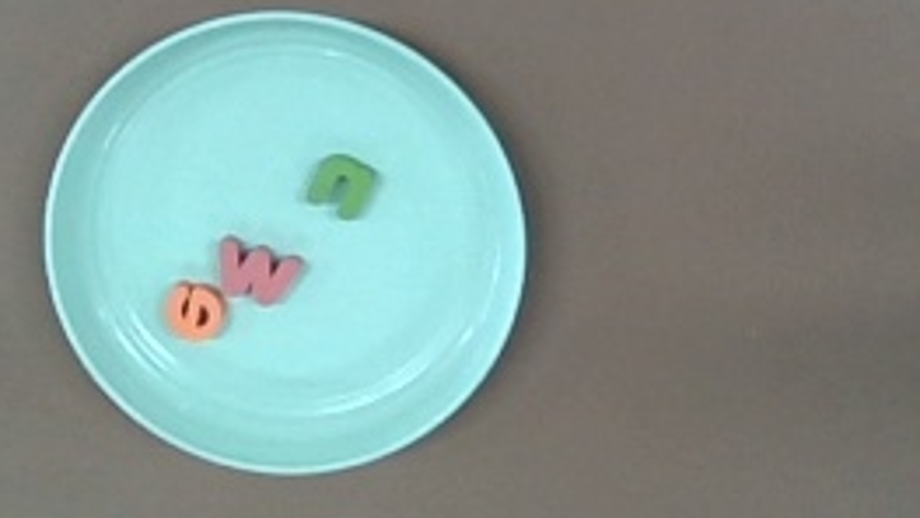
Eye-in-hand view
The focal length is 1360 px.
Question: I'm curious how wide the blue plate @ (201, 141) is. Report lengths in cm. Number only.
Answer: 19.7

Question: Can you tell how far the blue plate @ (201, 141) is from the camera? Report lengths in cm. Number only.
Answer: 57.1

